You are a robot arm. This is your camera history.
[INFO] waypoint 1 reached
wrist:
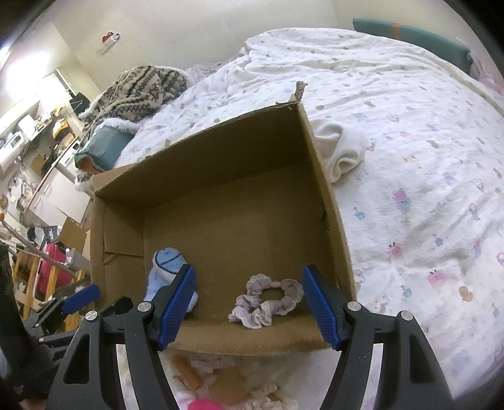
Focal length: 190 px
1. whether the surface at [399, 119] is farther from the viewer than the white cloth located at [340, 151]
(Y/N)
Y
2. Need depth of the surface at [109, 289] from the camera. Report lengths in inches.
about 7.8 inches
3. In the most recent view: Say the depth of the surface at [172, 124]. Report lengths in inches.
about 23.3 inches
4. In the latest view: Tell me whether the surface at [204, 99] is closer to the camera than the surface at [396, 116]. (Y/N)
N
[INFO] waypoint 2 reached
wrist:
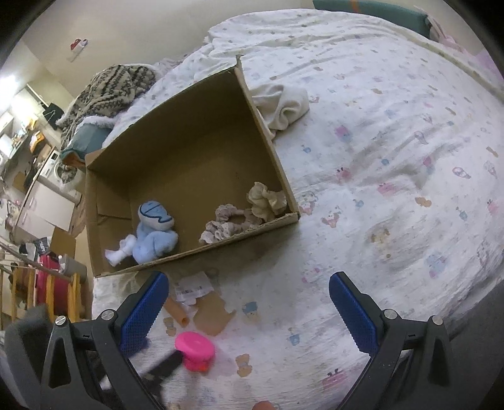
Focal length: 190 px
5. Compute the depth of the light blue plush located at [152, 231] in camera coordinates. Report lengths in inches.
about 9.6 inches
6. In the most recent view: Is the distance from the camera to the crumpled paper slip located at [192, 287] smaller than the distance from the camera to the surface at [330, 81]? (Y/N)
Y
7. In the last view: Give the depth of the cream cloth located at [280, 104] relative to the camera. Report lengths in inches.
about 10.1 inches
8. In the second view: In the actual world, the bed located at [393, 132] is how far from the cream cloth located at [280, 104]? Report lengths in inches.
about 7.0 inches
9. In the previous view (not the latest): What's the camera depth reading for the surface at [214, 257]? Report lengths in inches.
about 9.3 inches
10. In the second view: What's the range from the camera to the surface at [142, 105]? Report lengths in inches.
about 24.5 inches
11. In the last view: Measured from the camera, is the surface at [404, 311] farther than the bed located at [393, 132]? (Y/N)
N
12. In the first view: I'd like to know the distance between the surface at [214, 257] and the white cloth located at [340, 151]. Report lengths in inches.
about 8.1 inches
